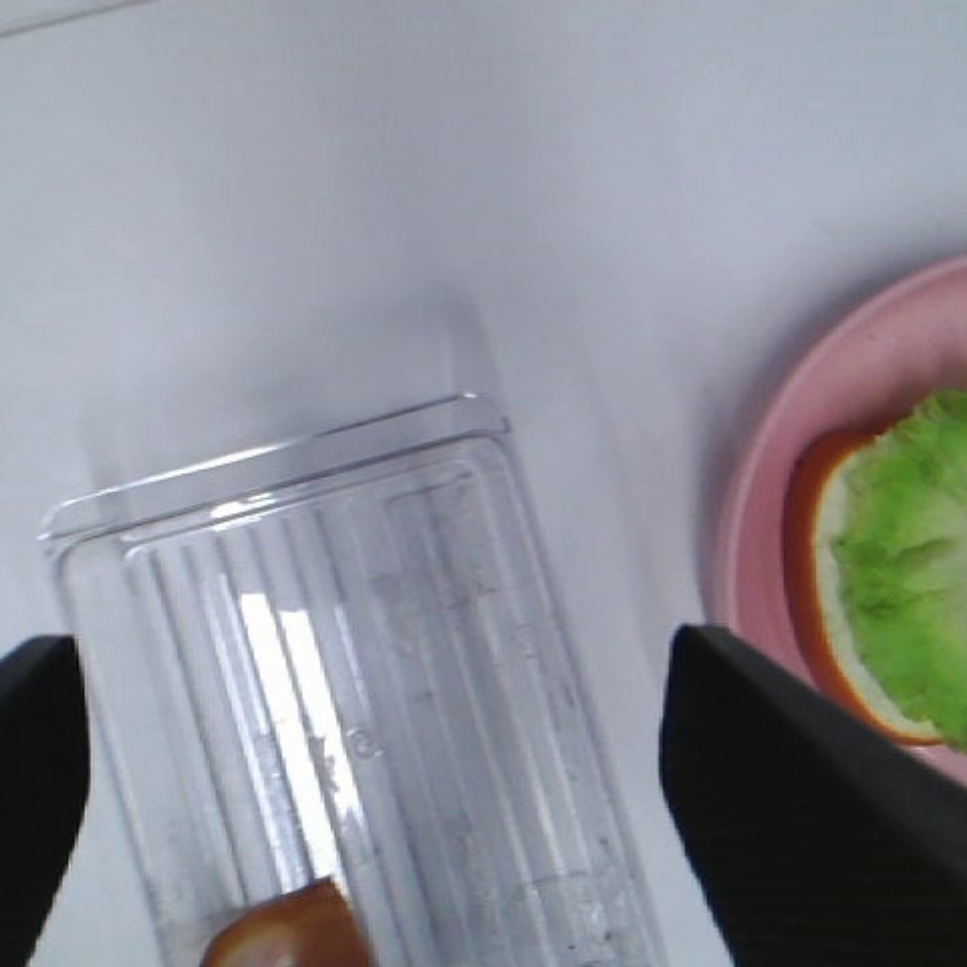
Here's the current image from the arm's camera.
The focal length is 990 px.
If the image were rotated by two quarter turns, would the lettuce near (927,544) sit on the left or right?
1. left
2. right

1

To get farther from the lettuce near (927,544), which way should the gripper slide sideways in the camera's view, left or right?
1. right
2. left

2

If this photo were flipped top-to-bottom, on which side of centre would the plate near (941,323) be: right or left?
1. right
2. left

1

